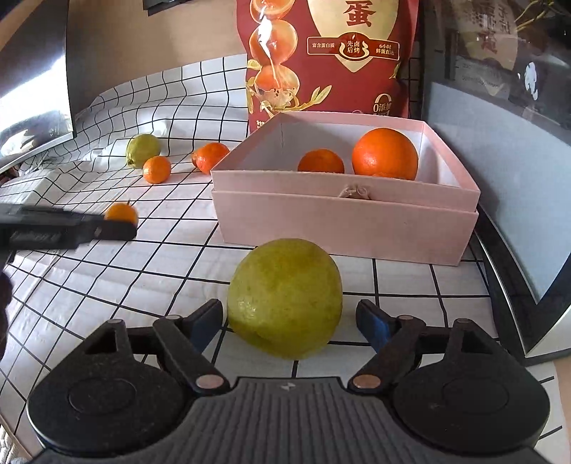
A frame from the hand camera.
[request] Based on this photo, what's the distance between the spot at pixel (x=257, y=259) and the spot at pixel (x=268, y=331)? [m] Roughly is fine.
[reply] 0.03
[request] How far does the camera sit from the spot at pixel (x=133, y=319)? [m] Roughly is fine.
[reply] 0.16
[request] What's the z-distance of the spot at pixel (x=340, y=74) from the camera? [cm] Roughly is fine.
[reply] 29
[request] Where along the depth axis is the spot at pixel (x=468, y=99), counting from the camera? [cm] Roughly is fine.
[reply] 19
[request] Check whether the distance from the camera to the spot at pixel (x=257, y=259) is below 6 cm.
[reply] No
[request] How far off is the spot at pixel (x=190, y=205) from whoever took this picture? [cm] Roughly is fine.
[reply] 28
